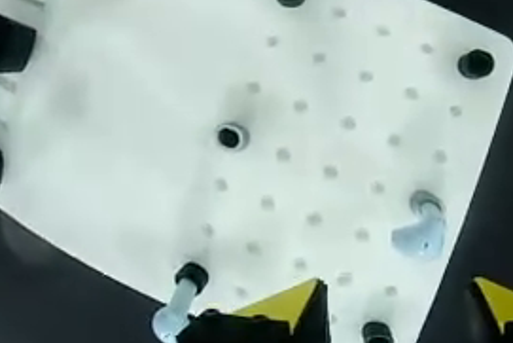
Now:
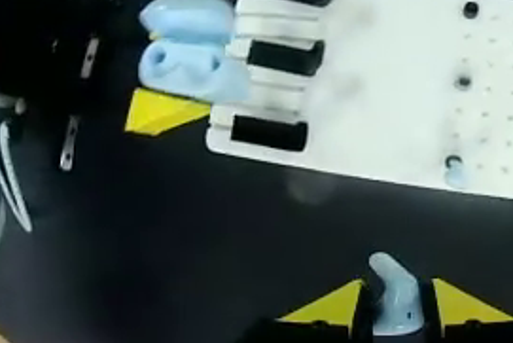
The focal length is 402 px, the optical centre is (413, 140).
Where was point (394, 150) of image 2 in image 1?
[114, 226]
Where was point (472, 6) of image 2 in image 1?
out of view
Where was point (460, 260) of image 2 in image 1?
out of view
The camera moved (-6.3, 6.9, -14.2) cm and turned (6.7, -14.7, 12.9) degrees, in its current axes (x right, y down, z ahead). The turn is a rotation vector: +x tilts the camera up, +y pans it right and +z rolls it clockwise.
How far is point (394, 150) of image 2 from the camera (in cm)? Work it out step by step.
Match in image 1: (114, 226)
Lens distortion: too large to triangulate
Depth by eye ≈ 29.4 cm
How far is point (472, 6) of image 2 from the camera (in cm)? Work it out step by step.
Match in image 1: out of view, so can't triangulate
Depth by eye ≈ 29.3 cm
